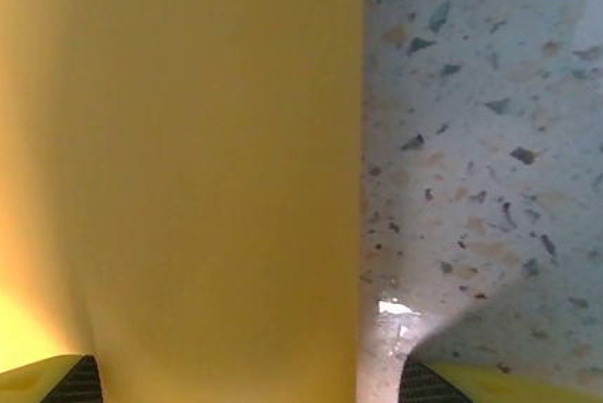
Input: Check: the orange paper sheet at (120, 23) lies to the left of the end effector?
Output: Yes
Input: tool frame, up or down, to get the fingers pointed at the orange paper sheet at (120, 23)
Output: Up
